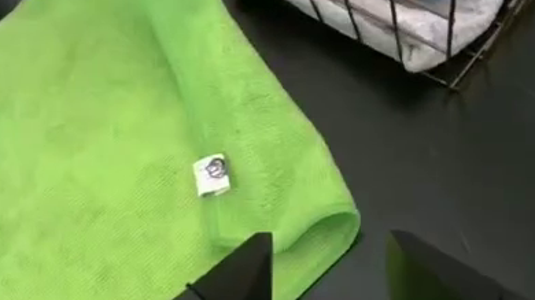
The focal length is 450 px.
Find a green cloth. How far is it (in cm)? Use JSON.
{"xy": [32, 228], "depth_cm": 24.9}
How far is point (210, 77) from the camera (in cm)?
23.7
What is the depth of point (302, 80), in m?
0.262
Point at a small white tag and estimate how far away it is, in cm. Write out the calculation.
Position in the image: (209, 169)
Edges: (208, 156), (214, 193)
Apparent size = √((214 − 208)² + (193 − 156)²) = 37 px
Real size ≈ 2.0 cm
Depth = focal length × real size / apparent size = 450 × 2.0 / 37 = 24.3 cm
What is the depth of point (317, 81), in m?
0.260
